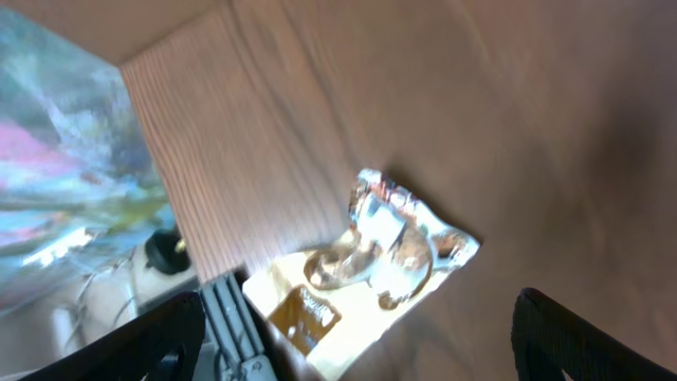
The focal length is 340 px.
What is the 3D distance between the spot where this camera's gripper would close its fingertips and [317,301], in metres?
0.320

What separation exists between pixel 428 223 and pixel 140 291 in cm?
150.6

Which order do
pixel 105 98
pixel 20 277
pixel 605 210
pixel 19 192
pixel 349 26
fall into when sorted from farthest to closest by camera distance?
1. pixel 20 277
2. pixel 19 192
3. pixel 105 98
4. pixel 349 26
5. pixel 605 210

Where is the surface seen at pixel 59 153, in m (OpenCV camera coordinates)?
(-0.577, -0.075, 0.695)

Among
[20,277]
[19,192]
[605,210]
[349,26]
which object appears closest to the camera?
[605,210]

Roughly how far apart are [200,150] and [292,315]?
0.250m

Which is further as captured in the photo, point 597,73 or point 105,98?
point 105,98

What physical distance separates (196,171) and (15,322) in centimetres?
181.2

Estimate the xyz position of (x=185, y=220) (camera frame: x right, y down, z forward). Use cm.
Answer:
(-21.0, 4.0, 46.1)

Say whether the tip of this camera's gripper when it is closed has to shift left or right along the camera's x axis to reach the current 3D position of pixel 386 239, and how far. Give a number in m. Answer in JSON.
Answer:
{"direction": "right", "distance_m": 0.048}

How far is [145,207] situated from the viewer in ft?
3.666

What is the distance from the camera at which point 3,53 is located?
1.506 feet

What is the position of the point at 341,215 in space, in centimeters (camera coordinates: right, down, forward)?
(-0.1, 3.0, 41.9)

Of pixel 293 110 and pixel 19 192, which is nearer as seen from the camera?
pixel 293 110

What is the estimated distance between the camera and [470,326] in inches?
14.94

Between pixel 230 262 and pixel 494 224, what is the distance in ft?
1.068

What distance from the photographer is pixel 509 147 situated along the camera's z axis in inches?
15.35

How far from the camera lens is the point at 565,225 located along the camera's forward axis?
37.2cm

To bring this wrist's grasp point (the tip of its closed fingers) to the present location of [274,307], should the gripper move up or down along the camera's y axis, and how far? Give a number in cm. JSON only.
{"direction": "down", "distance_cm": 9.6}

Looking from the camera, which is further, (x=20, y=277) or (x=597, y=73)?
(x=20, y=277)

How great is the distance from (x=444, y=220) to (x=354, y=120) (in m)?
0.162

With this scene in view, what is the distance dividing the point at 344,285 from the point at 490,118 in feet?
0.835

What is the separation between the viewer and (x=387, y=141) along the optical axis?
0.416 metres

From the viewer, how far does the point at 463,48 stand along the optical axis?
41.0cm

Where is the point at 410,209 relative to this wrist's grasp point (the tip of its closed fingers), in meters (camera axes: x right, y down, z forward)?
(0.075, -0.014, 0.275)

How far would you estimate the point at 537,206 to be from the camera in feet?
1.242

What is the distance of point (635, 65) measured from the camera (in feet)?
1.228
